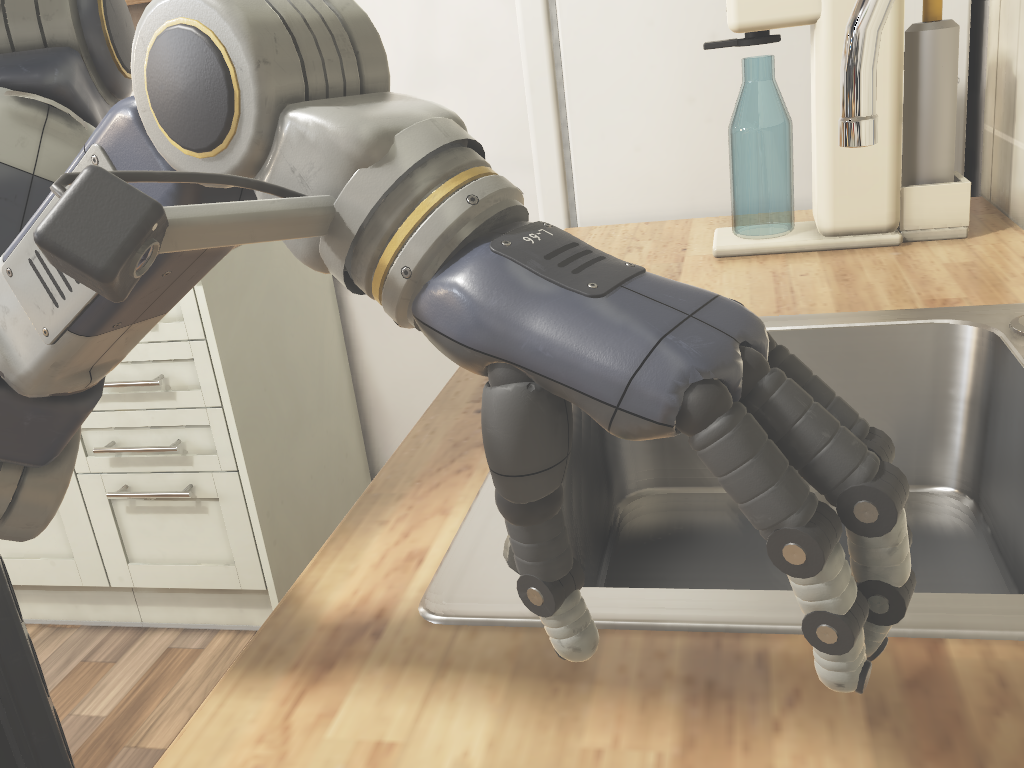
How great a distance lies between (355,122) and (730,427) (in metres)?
0.14

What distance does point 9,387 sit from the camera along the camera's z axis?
1.447 ft

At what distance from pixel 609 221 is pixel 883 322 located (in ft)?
2.29

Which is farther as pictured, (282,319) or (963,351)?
(282,319)

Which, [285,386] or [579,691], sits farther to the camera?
[285,386]

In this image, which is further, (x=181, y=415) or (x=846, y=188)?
(x=181, y=415)

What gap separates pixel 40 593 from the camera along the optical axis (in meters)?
2.31

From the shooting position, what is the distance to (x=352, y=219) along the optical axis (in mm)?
294

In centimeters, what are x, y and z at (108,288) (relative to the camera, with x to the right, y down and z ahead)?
(-10.3, -2.4, 24.6)

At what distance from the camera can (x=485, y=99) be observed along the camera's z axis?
2.17 m

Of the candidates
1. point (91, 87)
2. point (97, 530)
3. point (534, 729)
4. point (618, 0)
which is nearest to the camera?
point (534, 729)

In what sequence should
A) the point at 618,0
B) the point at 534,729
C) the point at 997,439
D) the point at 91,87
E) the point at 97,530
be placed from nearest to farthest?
the point at 534,729 → the point at 91,87 → the point at 997,439 → the point at 618,0 → the point at 97,530

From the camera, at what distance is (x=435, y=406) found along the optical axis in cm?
86.2

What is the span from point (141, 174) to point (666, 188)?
4.332 feet

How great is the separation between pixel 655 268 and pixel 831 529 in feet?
3.27

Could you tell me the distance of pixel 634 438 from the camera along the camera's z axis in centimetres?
26.2

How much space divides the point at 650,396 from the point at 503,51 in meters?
2.01

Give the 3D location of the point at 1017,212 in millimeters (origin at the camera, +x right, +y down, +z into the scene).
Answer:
(638, -216, 1210)

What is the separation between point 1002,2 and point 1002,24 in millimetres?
27

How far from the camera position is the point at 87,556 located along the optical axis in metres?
2.15

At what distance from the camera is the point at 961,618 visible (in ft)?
1.58

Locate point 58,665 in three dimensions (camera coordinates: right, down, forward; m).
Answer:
(-1.027, 0.638, 2.171)

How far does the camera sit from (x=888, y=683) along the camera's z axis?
1.478ft
